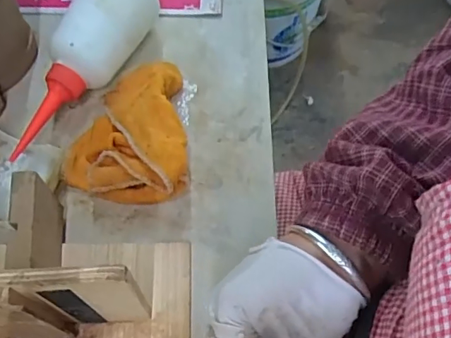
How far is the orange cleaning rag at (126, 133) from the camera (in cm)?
38.8
